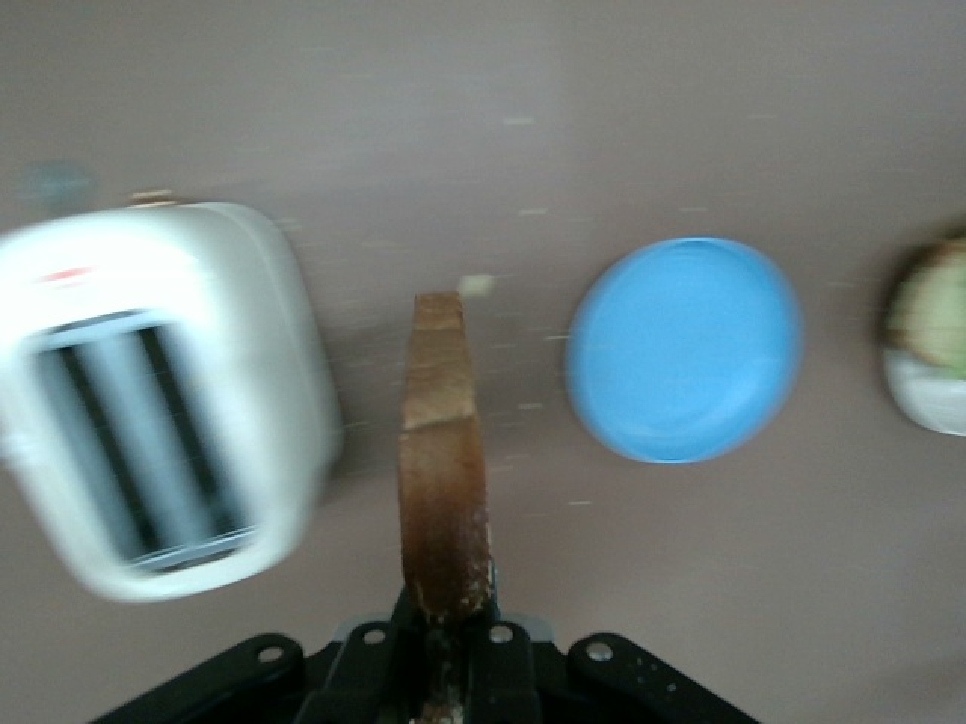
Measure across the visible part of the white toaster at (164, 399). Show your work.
Physical size ≈ 21.7 cm
Edge pixels: (127, 209), (203, 590)
Apparent size = √((203 - 127)² + (590 - 209)²) = 389 px
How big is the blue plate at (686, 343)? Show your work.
Physical size ≈ 19.8 cm
Edge pixels: (684, 239), (684, 462)
Apparent size = 462 - 239 = 223 px
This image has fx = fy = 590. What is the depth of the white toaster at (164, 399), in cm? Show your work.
Depth = focal length × physical size / apparent size = 590 × 21.7 / 389 = 32.9 cm
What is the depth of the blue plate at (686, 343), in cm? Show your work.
Depth = focal length × physical size / apparent size = 590 × 19.8 / 223 = 52.4 cm
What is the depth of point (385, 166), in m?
0.448
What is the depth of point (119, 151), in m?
0.418
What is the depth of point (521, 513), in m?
0.541
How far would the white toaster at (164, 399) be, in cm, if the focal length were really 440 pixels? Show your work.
Depth = focal length × physical size / apparent size = 440 × 21.7 / 389 = 24.5 cm
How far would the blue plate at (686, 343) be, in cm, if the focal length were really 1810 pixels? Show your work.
Depth = focal length × physical size / apparent size = 1810 × 19.8 / 223 = 160.7 cm
